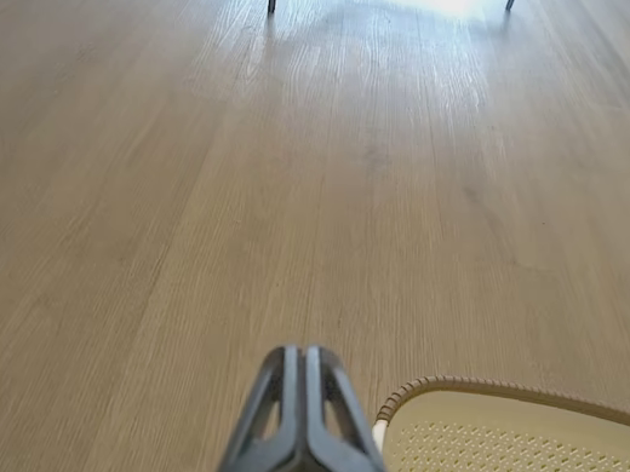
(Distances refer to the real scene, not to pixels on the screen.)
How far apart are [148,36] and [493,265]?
2.732 feet

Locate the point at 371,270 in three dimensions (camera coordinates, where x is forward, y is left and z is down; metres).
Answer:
(0.796, -0.074, 0.047)

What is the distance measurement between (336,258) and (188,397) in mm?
290

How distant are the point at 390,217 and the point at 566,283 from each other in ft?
0.88

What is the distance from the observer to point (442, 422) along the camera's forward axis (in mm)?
484

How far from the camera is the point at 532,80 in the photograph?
1342mm

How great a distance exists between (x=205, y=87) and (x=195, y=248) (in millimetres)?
437

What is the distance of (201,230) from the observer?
812 millimetres

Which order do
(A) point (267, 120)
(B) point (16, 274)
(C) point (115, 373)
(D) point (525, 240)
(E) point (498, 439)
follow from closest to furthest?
1. (E) point (498, 439)
2. (C) point (115, 373)
3. (B) point (16, 274)
4. (D) point (525, 240)
5. (A) point (267, 120)

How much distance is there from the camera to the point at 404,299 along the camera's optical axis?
0.76 m

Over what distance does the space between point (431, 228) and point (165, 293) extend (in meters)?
0.40

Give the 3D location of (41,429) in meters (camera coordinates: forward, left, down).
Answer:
(0.560, 0.266, 0.188)

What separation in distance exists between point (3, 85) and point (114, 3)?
0.41 metres

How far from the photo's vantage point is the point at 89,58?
113.4cm

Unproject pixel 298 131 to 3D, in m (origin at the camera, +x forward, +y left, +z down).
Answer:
(1.038, 0.030, -0.178)

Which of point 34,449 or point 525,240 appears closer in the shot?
point 34,449

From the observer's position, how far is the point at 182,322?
0.68 meters

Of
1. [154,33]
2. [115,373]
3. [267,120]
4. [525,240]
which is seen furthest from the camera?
[154,33]

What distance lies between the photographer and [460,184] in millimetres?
986

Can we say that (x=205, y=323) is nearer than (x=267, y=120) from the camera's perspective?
Yes

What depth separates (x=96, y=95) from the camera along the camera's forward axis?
3.409ft

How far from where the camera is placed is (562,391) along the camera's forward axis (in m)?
0.68

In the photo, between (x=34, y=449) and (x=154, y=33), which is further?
(x=154, y=33)
